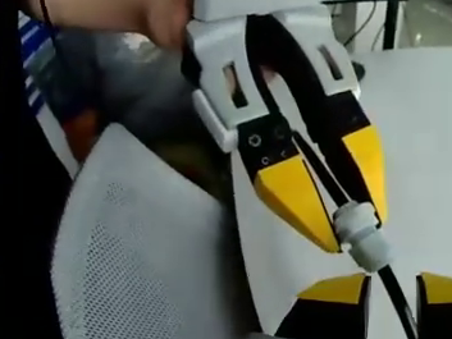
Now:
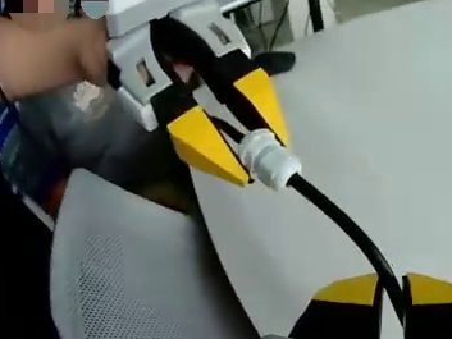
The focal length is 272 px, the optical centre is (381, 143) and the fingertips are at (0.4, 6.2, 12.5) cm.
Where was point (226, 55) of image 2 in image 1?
[335, 95]
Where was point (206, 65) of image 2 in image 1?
[310, 98]
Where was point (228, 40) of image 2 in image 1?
[340, 75]
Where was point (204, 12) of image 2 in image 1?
[313, 24]
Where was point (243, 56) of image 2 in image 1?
[354, 101]
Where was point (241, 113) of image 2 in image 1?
[342, 173]
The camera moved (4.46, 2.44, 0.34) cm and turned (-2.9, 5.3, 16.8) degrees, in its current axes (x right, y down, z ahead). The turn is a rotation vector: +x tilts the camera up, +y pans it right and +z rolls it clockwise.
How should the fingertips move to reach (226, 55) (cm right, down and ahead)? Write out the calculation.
Match in image 1: (335, 95)
Lens distortion: too large to triangulate
Depth ~ 13.2 cm
Right of the camera ~ -9.0 cm
Down from the camera ~ -5.1 cm
Offset = (right, down, depth) - fingertips = (-9.0, -5.1, 13.2) - (0.4, 6.2, 12.5) = (-9.4, -11.3, 0.7) cm
Between the fingers? no
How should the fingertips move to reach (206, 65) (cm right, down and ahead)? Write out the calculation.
Match in image 1: (310, 98)
Lens distortion: too large to triangulate
Depth ~ 13.2 cm
Right of the camera ~ -10.4 cm
Down from the camera ~ -4.6 cm
Offset = (right, down, depth) - fingertips = (-10.4, -4.6, 13.2) - (0.4, 6.2, 12.5) = (-10.8, -10.8, 0.7) cm
Between the fingers? no
